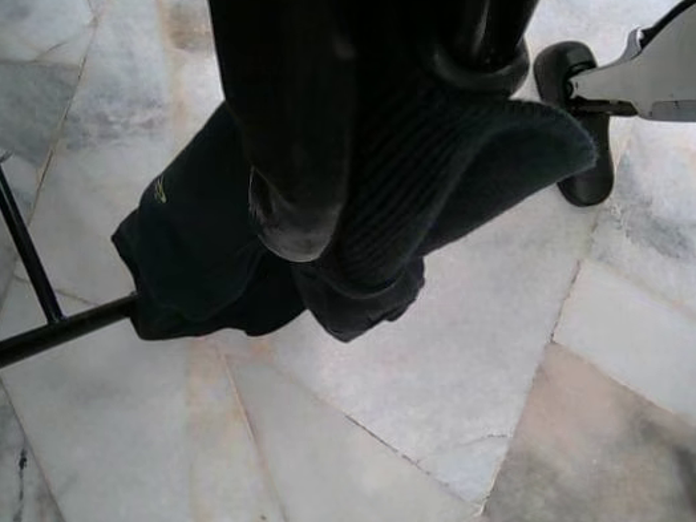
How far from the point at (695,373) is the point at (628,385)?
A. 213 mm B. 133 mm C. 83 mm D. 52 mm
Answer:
C
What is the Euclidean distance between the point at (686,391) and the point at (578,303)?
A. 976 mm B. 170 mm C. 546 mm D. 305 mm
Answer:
B
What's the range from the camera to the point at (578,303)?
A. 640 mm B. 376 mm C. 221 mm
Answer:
A
